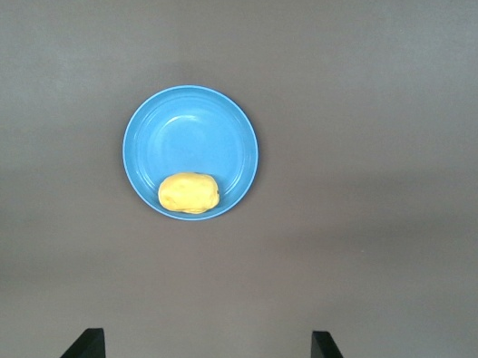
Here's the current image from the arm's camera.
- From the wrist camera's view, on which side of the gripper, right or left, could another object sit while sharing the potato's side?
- Left
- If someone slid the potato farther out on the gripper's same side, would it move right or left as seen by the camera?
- Left
